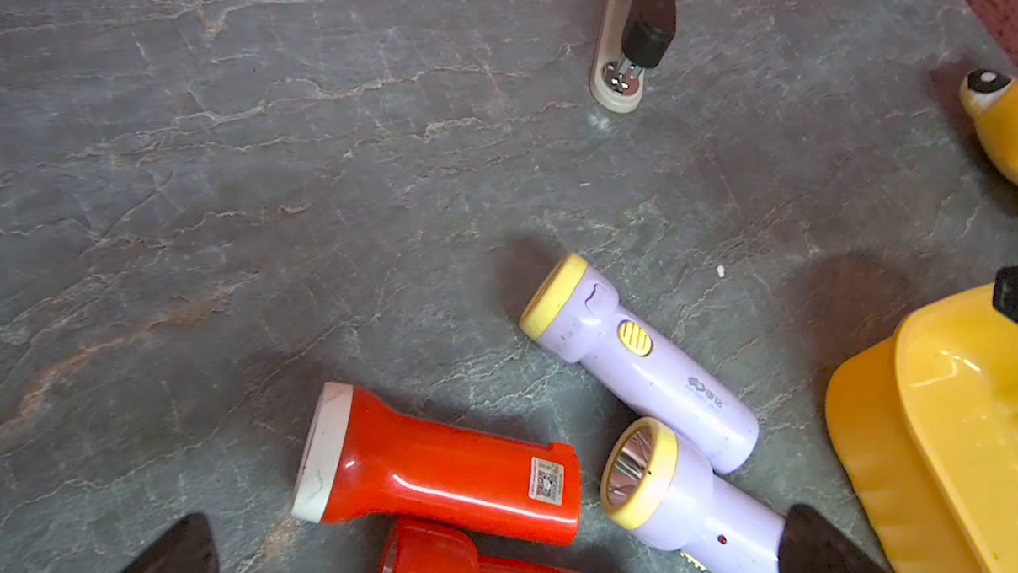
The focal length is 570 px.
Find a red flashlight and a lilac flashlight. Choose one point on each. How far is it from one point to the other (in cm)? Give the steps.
Red flashlight: at (382, 463), depth: about 21.6 cm
Lilac flashlight: at (663, 495), depth: about 23.6 cm
Offset across the image: about 11.4 cm
Depth offset = 23.6 - 21.6 = 2.0 cm
Distance = sqrt(offset across the image^2 + depth offset^2) = sqrt(11.4^2 + 2.0^2) = 11.6 cm
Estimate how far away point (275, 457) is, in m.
0.24
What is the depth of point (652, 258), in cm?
34.4
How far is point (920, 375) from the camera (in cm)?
35.3
